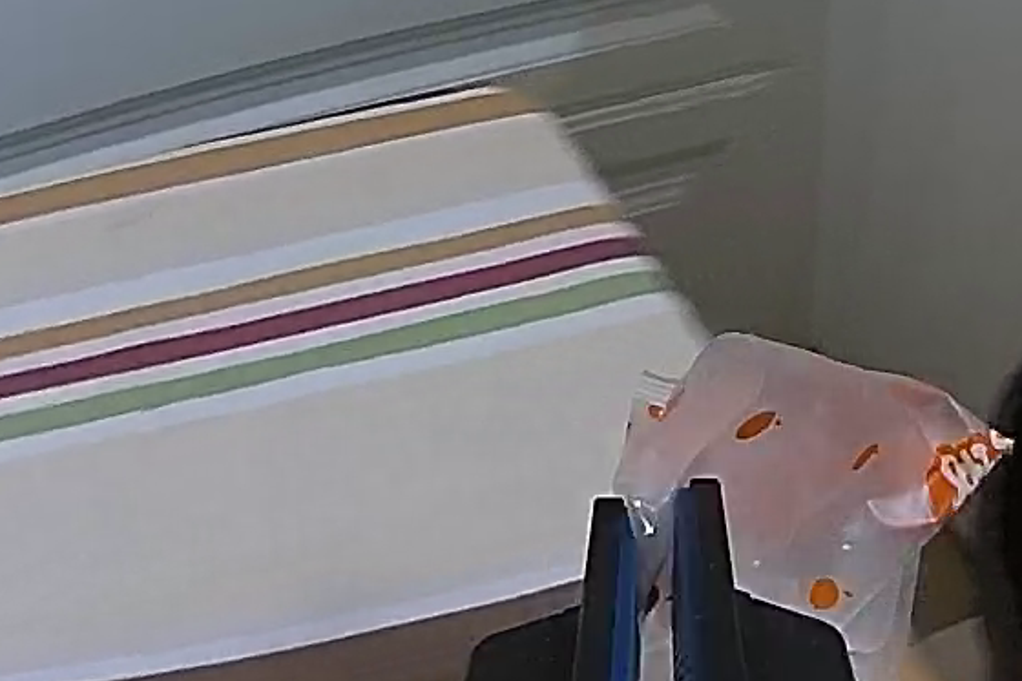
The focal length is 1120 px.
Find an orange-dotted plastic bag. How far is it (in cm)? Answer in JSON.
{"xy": [834, 464], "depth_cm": 15.4}
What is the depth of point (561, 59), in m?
0.80
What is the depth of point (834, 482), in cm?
15.2
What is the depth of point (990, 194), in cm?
74.1
